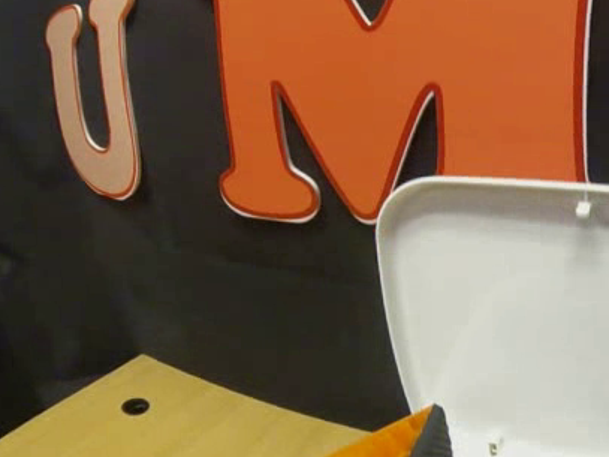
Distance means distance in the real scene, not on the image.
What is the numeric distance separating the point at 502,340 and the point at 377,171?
191mm

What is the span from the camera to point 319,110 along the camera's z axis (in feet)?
1.17

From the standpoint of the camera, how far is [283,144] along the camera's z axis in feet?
1.29

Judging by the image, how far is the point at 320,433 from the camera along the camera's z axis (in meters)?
0.64

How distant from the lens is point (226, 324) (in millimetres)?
614

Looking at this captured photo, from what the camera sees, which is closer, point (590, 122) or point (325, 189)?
point (590, 122)

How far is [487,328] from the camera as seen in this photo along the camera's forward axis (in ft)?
0.65

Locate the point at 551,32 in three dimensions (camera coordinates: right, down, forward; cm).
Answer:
(13.6, -13.6, 23.6)

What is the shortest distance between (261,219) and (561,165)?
28.0cm

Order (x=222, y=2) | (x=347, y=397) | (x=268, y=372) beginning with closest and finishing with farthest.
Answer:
(x=222, y=2) → (x=347, y=397) → (x=268, y=372)

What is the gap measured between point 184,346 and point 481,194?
0.67 m

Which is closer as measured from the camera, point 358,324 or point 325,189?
point 325,189

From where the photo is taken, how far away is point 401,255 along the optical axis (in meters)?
0.21

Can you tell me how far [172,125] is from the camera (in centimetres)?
47.5

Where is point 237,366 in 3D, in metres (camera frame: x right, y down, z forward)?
(-0.114, 0.216, 0.672)

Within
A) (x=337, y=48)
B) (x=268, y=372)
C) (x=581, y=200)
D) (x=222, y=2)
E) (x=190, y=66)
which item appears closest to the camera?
(x=581, y=200)

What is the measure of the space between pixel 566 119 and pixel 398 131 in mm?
116

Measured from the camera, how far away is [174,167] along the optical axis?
1.657ft

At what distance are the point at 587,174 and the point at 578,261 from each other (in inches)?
5.56

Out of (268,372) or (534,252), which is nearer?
(534,252)

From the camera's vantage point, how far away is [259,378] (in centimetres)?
65.5

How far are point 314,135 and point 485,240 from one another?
21.6cm

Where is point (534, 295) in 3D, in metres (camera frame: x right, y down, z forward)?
(0.092, 0.032, 0.176)
